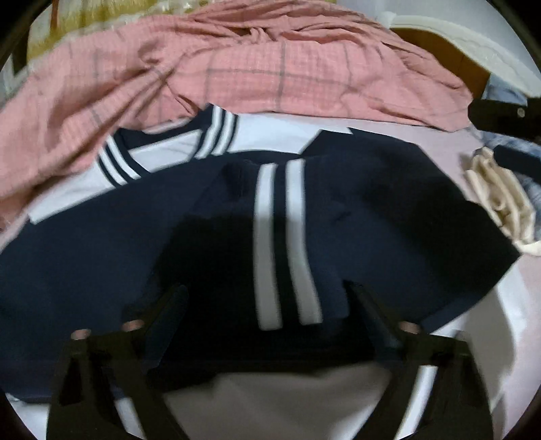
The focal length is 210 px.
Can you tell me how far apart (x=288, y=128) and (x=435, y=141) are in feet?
1.114

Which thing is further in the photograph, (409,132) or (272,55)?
(409,132)

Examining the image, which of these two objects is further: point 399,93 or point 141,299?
point 399,93

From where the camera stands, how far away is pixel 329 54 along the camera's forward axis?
250mm

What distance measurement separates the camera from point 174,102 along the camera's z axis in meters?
0.254

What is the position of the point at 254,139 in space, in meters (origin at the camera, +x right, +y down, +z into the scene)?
(-0.015, -0.089, 0.201)

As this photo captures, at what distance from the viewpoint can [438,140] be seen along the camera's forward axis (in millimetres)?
310

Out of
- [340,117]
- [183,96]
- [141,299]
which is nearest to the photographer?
[141,299]

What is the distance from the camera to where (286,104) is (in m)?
0.273

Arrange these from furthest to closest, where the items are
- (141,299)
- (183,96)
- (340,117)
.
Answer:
(340,117), (183,96), (141,299)

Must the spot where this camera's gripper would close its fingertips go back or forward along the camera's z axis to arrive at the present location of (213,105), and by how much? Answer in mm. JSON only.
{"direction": "forward", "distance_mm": 94}

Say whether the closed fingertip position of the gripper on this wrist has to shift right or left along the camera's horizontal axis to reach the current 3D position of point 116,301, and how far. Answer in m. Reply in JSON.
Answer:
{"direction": "left", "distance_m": 0.102}

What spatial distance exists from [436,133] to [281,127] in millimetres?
407

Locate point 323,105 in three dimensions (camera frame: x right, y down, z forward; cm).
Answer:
(8.4, -18.6, 27.6)

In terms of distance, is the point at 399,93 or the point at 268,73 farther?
the point at 399,93

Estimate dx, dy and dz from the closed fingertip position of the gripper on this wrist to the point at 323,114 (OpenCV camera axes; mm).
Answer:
(83, -206, 148)

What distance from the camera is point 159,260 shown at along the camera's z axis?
0.413 ft

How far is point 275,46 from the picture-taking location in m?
0.254

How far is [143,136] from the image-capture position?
0.224 meters

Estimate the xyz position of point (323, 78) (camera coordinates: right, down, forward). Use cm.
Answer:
(8.6, -23.2, 25.9)

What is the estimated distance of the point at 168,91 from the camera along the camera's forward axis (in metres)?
0.242

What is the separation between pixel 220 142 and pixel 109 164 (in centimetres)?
13.9

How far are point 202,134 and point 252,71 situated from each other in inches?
5.80

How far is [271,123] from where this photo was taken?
0.218m

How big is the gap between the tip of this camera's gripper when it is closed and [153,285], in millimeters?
76

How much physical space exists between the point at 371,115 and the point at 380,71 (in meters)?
0.115

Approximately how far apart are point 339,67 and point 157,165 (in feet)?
1.027
